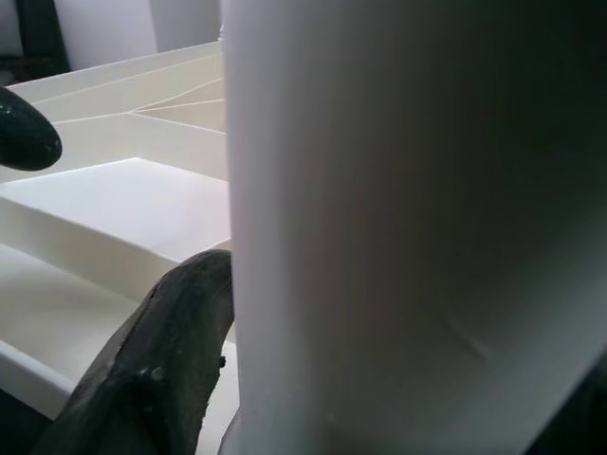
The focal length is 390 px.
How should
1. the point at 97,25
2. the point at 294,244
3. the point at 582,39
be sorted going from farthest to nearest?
the point at 97,25 → the point at 294,244 → the point at 582,39

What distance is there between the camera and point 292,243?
0.061 meters

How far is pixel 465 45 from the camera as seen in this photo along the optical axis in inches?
1.65

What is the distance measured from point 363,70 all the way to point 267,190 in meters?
0.024

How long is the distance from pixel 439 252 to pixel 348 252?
0.043 ft

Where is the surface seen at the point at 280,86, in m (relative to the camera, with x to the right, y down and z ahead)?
(-0.004, -0.025, 0.069)

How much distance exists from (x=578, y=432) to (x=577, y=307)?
0.020 metres

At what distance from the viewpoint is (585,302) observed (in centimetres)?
6.0

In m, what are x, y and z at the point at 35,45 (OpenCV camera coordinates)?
(-0.543, -0.360, 0.776)

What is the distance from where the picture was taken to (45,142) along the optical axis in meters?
0.130

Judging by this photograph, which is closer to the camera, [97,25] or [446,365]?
[446,365]

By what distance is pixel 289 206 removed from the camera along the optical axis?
5.8cm

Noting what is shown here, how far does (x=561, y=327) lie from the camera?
0.201 feet

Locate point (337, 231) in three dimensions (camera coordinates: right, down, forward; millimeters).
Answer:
(5, 2, 56)

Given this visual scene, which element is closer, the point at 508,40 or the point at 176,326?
the point at 508,40

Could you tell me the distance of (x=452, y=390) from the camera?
0.064 metres

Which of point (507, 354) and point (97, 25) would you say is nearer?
point (507, 354)

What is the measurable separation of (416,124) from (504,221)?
0.72 inches

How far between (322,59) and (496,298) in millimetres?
43

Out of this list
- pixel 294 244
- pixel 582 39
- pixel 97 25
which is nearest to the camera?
pixel 582 39

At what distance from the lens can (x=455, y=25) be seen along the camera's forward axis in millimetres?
41

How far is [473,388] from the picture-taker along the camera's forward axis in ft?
0.211

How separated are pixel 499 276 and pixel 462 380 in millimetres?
20
